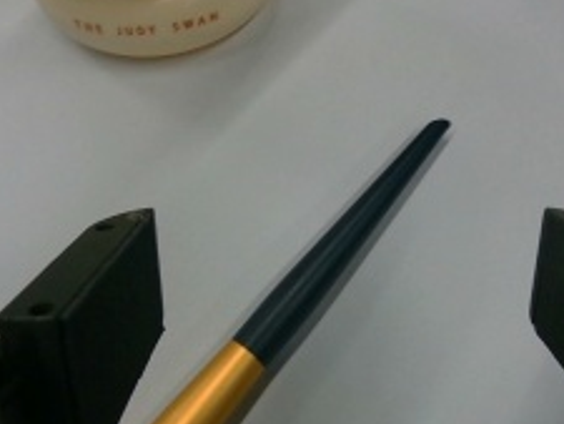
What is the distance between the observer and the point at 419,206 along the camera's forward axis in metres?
0.18

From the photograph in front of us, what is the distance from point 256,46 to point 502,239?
0.396 ft

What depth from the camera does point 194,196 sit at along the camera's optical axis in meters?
0.18

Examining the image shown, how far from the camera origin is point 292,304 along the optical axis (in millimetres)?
155

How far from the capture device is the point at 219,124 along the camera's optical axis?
7.87 inches

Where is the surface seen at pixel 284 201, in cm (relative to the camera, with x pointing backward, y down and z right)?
(-18.1, -0.3, 0.1)

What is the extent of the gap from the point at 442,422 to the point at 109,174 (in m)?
0.13

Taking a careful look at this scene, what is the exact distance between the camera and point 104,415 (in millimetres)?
77

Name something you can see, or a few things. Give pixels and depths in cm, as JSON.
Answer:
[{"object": "brush", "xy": [327, 252], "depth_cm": 16.3}]

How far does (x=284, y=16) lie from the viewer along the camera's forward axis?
228mm

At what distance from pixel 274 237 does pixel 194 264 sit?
2.6 cm

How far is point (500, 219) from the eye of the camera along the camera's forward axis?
17.2 cm

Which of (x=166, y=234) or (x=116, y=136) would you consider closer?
(x=166, y=234)

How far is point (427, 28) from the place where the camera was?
0.718 ft

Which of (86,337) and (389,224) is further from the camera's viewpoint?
(389,224)

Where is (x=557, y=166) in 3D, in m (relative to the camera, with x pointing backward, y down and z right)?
(-0.181, -0.015, 0.094)

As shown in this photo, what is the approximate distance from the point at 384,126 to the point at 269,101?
4.4cm

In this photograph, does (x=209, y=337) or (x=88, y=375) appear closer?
(x=88, y=375)
